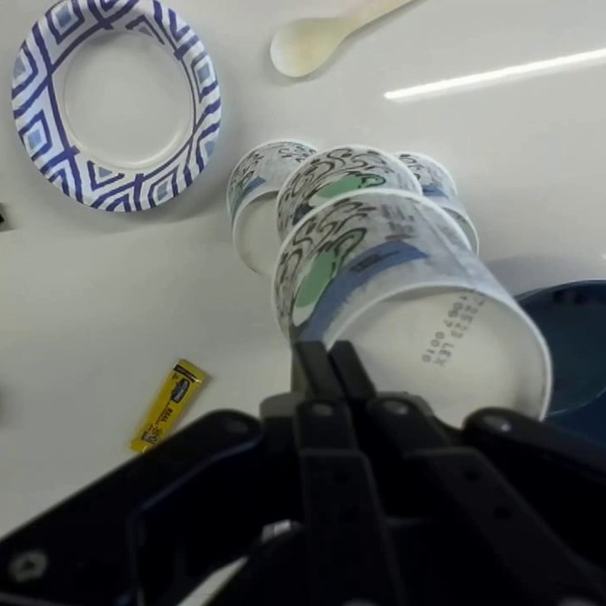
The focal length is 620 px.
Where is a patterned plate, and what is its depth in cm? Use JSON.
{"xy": [104, 186], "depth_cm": 47.2}
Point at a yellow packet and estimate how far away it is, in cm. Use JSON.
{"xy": [187, 377], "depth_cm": 55.3}
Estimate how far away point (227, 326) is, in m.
0.537
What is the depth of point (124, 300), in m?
0.537
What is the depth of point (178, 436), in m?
0.118
